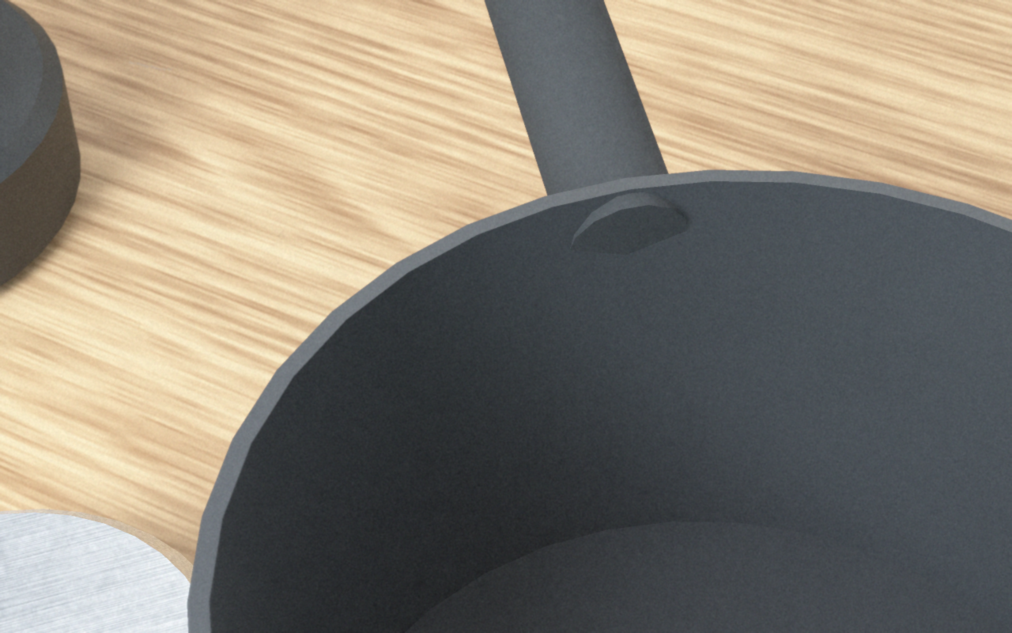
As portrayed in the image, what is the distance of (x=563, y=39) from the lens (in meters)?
0.322

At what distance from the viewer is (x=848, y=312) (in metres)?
0.322

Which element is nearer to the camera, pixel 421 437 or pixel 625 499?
pixel 421 437

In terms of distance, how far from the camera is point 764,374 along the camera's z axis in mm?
336

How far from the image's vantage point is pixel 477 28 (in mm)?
492

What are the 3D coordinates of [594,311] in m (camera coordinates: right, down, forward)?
(0.016, -0.001, 0.320)

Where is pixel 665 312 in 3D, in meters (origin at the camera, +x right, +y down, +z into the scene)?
(0.029, -0.001, 0.324)

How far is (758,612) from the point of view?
35.1 cm

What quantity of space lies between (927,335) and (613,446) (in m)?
0.066

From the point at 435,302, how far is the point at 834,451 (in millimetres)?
95

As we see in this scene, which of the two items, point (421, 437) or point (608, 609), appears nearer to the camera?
point (421, 437)

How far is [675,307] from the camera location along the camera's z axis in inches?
12.74

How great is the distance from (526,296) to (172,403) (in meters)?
0.116

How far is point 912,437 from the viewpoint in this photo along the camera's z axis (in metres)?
0.336

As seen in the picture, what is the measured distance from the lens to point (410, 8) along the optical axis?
49.8 cm

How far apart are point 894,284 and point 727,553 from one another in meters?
0.076

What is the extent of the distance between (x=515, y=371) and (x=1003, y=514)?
97 millimetres

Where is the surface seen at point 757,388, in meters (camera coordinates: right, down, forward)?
(0.048, 0.014, 0.339)

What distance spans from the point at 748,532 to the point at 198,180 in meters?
0.170

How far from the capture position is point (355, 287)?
1.378ft

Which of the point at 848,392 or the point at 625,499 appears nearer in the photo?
the point at 848,392
